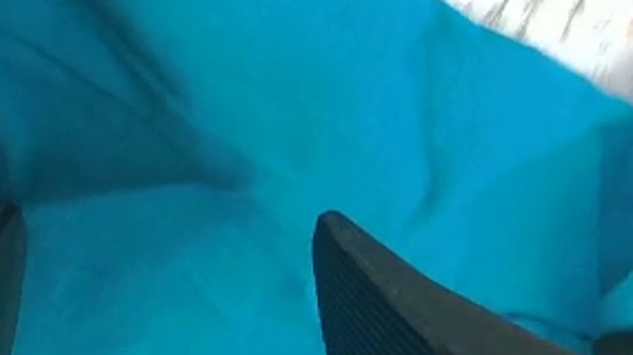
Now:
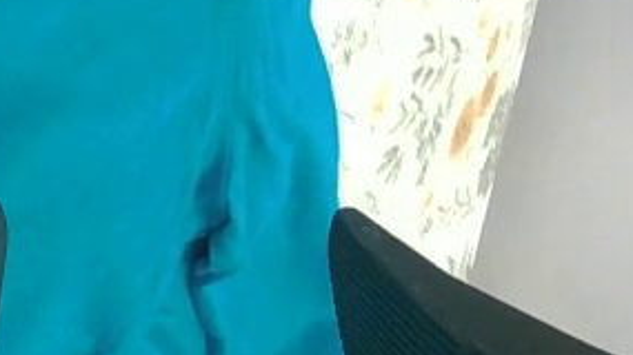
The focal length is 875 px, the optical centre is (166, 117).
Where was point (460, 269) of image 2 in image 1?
out of view
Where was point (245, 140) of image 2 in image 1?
moved
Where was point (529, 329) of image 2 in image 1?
on the gripper
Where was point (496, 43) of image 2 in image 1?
out of view
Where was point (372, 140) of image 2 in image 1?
out of view
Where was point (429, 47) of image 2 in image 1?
out of view
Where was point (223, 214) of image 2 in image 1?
moved
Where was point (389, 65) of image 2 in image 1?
out of view
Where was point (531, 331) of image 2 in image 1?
on the gripper
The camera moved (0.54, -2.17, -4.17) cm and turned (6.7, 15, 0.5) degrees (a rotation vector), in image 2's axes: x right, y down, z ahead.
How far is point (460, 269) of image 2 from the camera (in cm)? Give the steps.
Match in image 1: out of view, so can't triangulate
Depth ~ 64.6 cm
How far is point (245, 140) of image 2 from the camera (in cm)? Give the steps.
Match in image 1: it moved, so can't triangulate
Depth ~ 26.0 cm
